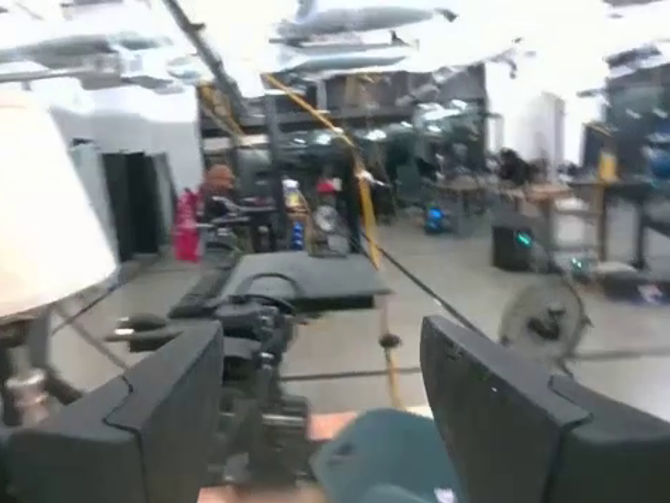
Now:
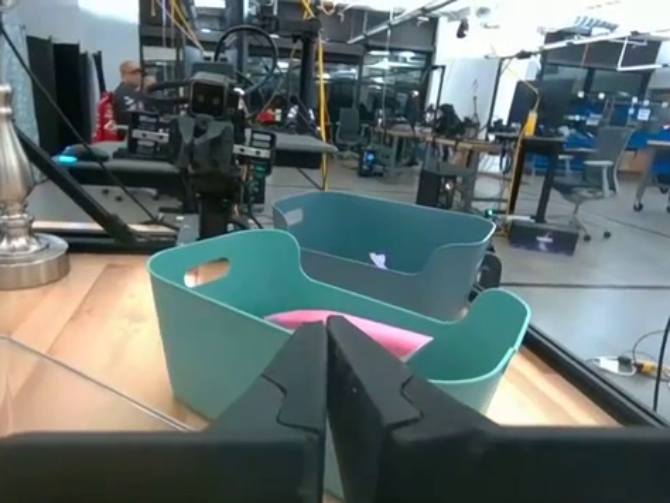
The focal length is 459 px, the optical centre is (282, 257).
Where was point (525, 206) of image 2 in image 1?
[618, 251]
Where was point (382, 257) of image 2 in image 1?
[449, 494]
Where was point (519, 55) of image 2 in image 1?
[580, 94]
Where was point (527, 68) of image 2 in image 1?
[592, 107]
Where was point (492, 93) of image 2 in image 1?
[555, 129]
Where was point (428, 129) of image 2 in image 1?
[494, 177]
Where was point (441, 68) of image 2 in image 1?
[496, 117]
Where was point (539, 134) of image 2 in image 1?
[621, 178]
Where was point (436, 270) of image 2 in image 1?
out of view
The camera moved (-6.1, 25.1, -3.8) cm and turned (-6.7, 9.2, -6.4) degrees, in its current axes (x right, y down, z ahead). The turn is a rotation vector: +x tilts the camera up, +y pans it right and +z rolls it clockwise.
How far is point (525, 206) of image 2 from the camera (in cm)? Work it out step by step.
In image 1: (618, 251)
Lens distortion: small
Corrected for the turn = (618, 251) rotated by (6.7, -9.2, 6.4) degrees = (519, 230)
Shift in y = 230 − 206 = 24 px
Pixels from centre = 230 − 257 = -27 px
Depth = (focal length × move down − pixels from centre × move ahead) / shift = (459 × 25.1 − (-27) × (-3.8)) / 24 = (11520.9 − 102.6) / 24 = 11418.3 / 24 = 475.8 cm
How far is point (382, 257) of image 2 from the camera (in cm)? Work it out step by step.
In image 1: (449, 494)
Lens distortion: small
Corrected for the turn = (449, 494) rotated by (6.7, -9.2, 6.4) degrees = (342, 434)
Shift in y = 434 − 257 = 177 px
Pixels from centre = 434 − 257 = 177 px
Depth = (focal length × move down − pixels from centre × move ahead) / shift = (459 × 25.1 − 177 × (-3.8)) / 177 = (11520.9 − (-672.6)) / 177 = 12193.5 / 177 = 68.9 cm
